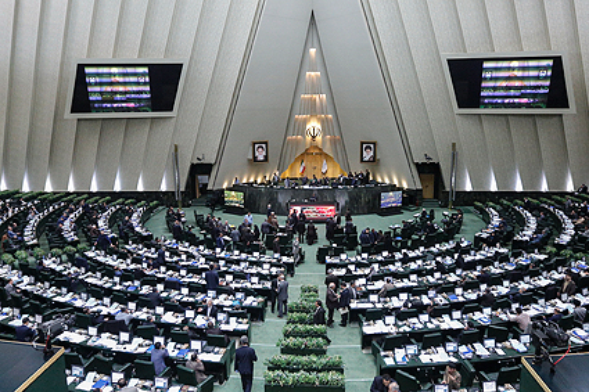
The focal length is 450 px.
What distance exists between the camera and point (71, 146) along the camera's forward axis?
1127 inches

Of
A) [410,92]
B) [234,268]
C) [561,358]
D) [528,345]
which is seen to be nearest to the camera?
[561,358]

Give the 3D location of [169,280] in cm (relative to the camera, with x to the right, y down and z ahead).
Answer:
(-355, 241, 1283)

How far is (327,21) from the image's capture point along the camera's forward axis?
30315mm

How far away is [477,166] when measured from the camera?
95.2 feet

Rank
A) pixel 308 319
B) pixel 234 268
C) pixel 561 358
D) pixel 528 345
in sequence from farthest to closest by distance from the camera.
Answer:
pixel 234 268 > pixel 308 319 > pixel 528 345 > pixel 561 358

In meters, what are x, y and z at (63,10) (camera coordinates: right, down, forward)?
(-12.55, -10.08, 24.55)

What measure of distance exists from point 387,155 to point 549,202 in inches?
413

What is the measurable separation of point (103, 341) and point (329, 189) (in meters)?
18.1

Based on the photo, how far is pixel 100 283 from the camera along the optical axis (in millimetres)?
13307

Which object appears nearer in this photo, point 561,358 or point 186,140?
point 561,358

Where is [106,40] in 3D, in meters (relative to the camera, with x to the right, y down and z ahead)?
(-10.77, -8.88, 25.84)

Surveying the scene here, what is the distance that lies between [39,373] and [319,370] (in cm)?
491

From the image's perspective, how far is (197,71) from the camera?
27.6 m

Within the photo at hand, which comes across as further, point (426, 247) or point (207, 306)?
point (426, 247)

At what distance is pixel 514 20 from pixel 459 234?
39.5 feet

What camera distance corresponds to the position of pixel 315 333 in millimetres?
10091

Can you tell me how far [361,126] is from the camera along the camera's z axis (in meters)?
32.0

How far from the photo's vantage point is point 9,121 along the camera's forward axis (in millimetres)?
27438

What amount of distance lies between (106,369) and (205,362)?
5.98 ft

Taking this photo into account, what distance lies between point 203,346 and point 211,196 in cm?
2135

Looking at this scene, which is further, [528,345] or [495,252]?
[495,252]

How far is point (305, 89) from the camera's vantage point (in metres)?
33.6
